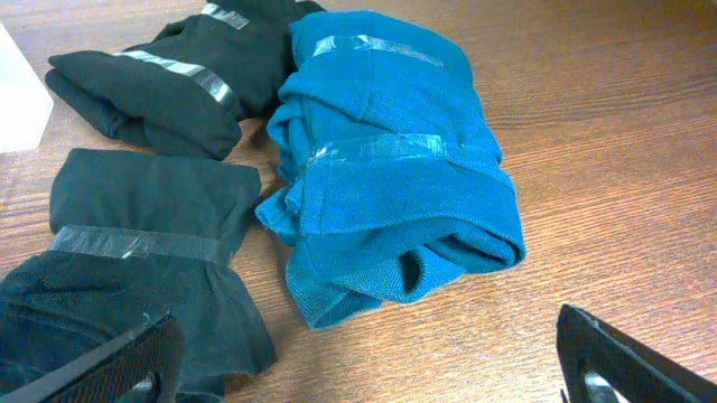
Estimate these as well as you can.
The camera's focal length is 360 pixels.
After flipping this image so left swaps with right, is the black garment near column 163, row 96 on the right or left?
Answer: right
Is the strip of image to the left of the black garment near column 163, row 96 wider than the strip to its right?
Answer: no
